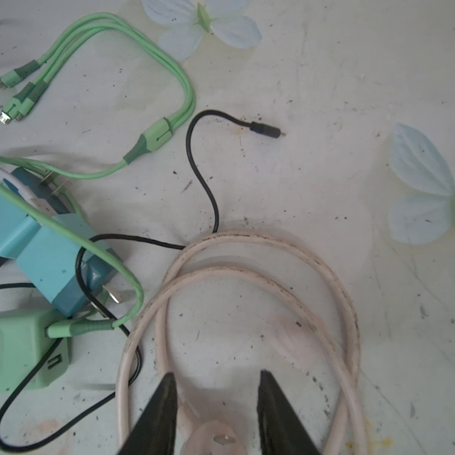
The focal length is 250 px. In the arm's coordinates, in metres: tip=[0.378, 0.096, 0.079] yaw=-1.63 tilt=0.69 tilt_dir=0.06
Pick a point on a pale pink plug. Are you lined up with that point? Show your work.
Pale pink plug: pixel (217, 439)
Spot straight below the gripper: (225, 349)
Error right in the image ≈ -0.003 m
Error up in the image ≈ -0.039 m
Image right, in the arm's axes = (cos(yaw), sin(yaw)) = (cos(-1.63), sin(-1.63)) = (-0.059, -0.998)
Image up, in the arm's axes = (-sin(yaw), cos(yaw)) = (0.998, -0.059)
Move = error right * image right + error up * image up = -0.003 * (-0.059, -0.998) + (-0.039) * (0.998, -0.059) = (-0.039, 0.005) m
Target = tip + move = (0.378, 0.096) + (-0.039, 0.005) = (0.339, 0.101) m
Distance to move = sqrt((-0.039)^2 + 0.005^2) = 0.039 m
Lined up (within 0.02 m)? 0.039 >= 0.02, so no
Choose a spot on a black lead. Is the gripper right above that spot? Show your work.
Black lead: pixel (203, 178)
Spot straight below the gripper: (225, 349)
Error right in the image ≈ -0.016 m
Error up in the image ≈ 0.111 m
Image right, in the arm's axes = (cos(yaw), sin(yaw)) = (cos(-1.63), sin(-1.63)) = (-0.059, -0.998)
Image up, in the arm's axes = (-sin(yaw), cos(yaw)) = (0.998, -0.059)
Move = error right * image right + error up * image up = -0.016 * (-0.059, -0.998) + 0.111 * (0.998, -0.059) = (0.112, 0.009) m
Target = tip + move = (0.378, 0.096) + (0.112, 0.009) = (0.490, 0.105) m
Distance to move = sqrt(0.112^2 + 0.009^2) = 0.112 m
Lined up (within 0.02 m)? 0.112 >= 0.02, so no
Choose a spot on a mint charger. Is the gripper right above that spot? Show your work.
Mint charger: pixel (14, 355)
Spot straight below the gripper: (225, 349)
Error right in the image ≈ -0.117 m
Error up in the image ≈ 0.001 m
Image right, in the arm's axes = (cos(yaw), sin(yaw)) = (cos(-1.63), sin(-1.63)) = (-0.059, -0.998)
Image up, in the arm's axes = (-sin(yaw), cos(yaw)) = (0.998, -0.059)
Move = error right * image right + error up * image up = -0.117 * (-0.059, -0.998) + 0.001 * (0.998, -0.059) = (0.008, 0.117) m
Target = tip + move = (0.378, 0.096) + (0.008, 0.117) = (0.386, 0.213) m
Distance to move = sqrt(0.008^2 + 0.117^2) = 0.117 m
Lined up (within 0.02 m)? 0.117 >= 0.02, so no
